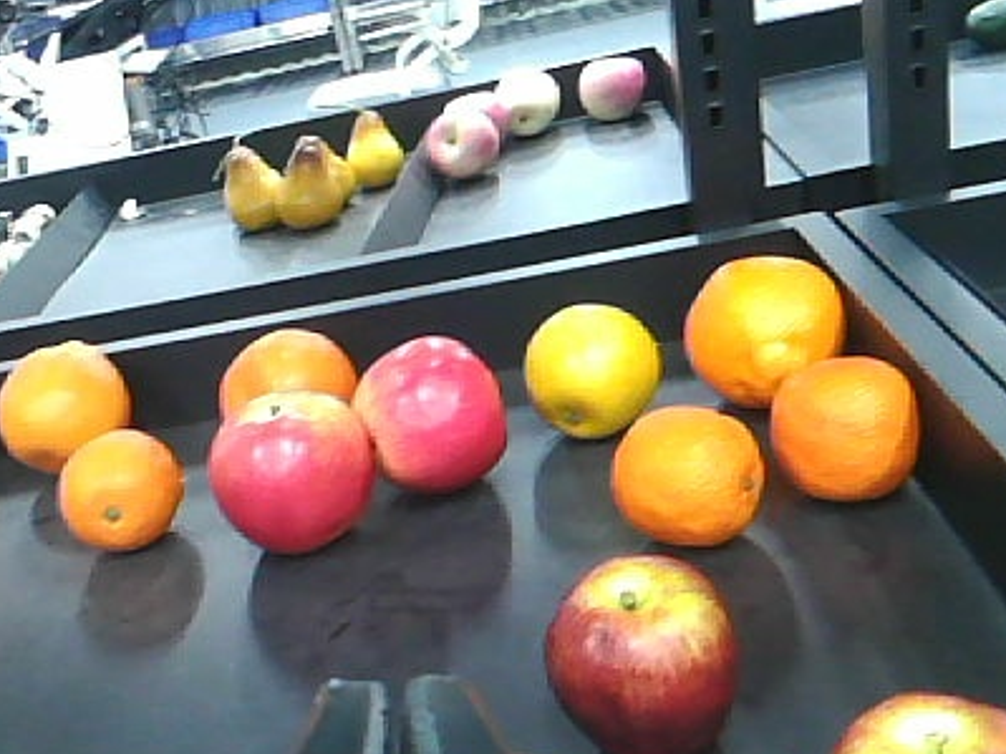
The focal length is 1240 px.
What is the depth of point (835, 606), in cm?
57.9
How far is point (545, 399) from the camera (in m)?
0.771
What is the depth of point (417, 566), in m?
0.697
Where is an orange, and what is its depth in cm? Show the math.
Pixel: (684, 470)
Opposite edges: (611, 476), (762, 476)
Size in pixels = 762 - 611 = 151 px
Physical size ≈ 7.4 cm
Depth = focal length * physical size / size in pixels = 1240 * 7.4 / 151 = 60.8 cm
